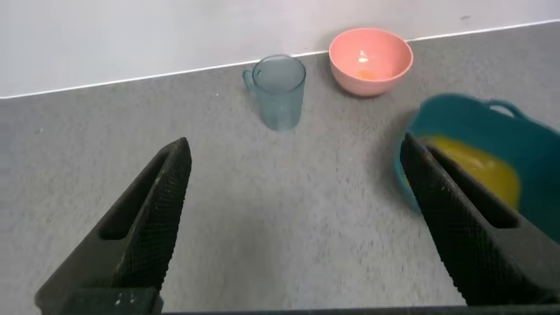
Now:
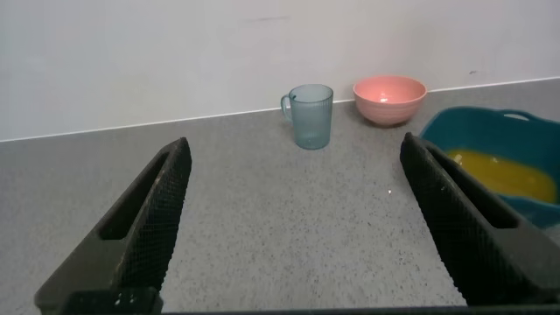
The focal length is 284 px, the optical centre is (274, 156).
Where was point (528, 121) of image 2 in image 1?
[513, 117]
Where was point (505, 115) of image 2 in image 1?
[491, 107]
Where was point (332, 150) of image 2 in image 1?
[304, 131]
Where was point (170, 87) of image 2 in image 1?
[98, 44]
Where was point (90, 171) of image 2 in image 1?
[23, 165]
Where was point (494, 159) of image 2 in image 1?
[470, 150]
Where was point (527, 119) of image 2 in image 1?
[512, 115]
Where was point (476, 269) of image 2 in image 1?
on the gripper
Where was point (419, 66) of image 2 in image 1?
[407, 12]
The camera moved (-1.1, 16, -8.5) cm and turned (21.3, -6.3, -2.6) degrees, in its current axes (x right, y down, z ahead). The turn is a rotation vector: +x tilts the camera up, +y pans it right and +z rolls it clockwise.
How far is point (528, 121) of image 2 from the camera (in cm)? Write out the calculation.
Match in image 1: (513, 117)
Lens distortion: small
Corrected for the turn = (513, 117) rotated by (-21.3, 6.3, 2.6) degrees = (579, 239)
Disparity in y = 239 - 121 = 118 px
Pixels from centre = 239 - 156 = 83 px
Depth = (focal length * move down - pixels from centre * move ahead) / disparity = (284 * 16 - 83 * (-8.5)) / 118 = (4544 - (-705.5)) / 118 = 5249.5 / 118 = 44.5 cm
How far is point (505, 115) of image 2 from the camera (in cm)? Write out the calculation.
Match in image 1: (491, 107)
Lens distortion: small
Corrected for the turn = (491, 107) rotated by (-21.3, 6.3, 2.6) degrees = (548, 226)
Disparity in y = 226 - 115 = 111 px
Pixels from centre = 226 - 156 = 70 px
Depth = (focal length * move down - pixels from centre * move ahead) / disparity = (284 * 16 - 70 * (-8.5)) / 111 = (4544 - (-595)) / 111 = 5139 / 111 = 46.3 cm
